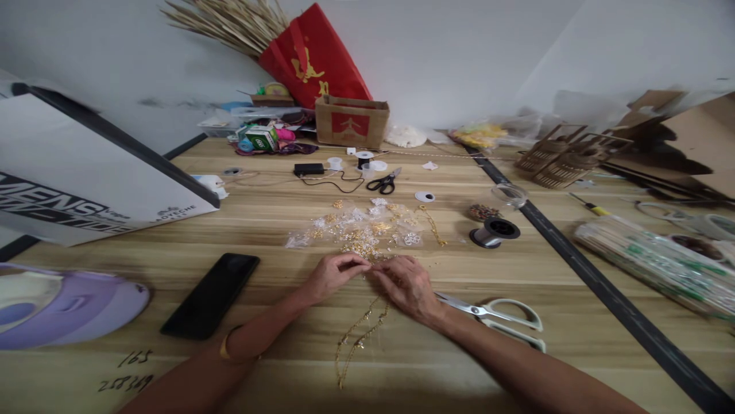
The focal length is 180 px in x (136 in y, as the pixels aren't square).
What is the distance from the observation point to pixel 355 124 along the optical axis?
0.639m

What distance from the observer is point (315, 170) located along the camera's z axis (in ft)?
1.855

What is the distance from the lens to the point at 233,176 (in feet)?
1.906

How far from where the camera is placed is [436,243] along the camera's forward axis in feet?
1.328

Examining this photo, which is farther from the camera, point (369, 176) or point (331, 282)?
point (369, 176)

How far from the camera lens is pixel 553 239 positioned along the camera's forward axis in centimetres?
42.6

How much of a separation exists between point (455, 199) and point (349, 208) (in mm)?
312

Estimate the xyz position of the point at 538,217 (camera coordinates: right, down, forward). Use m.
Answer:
(0.473, 0.026, 0.473)

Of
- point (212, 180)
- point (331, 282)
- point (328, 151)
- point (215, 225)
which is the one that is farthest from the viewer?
point (328, 151)

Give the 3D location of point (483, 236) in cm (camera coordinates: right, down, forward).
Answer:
(28.1, 7.8, 40.7)

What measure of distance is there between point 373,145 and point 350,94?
0.270 meters

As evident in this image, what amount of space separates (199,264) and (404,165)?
0.668 m

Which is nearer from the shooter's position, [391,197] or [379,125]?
[391,197]

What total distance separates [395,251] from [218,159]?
0.747 metres

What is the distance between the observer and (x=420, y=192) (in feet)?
1.752

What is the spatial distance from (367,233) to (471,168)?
532 millimetres

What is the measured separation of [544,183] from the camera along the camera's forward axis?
58.0cm

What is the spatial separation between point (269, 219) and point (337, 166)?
315mm

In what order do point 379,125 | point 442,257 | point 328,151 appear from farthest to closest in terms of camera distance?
point 328,151
point 379,125
point 442,257

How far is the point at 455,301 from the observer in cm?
31.1

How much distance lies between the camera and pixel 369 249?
386 millimetres

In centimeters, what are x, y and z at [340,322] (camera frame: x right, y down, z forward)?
(-3.1, 23.8, 28.7)

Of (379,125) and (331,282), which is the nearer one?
(331,282)
